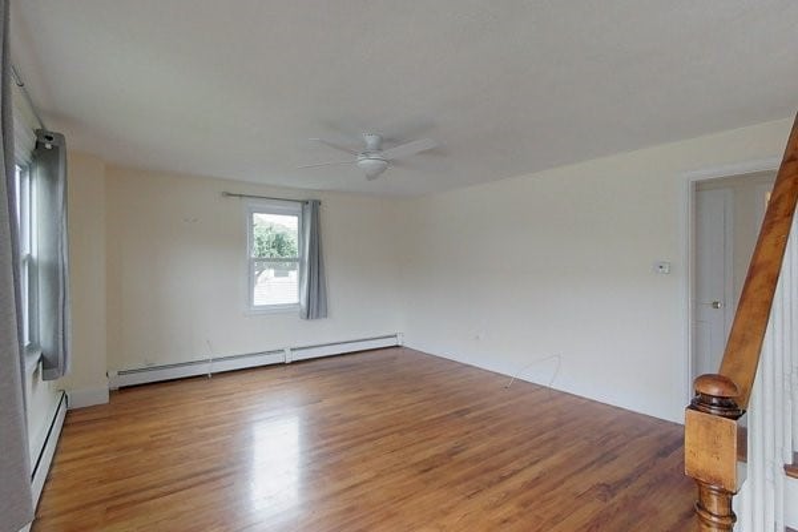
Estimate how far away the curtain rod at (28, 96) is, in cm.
237.2
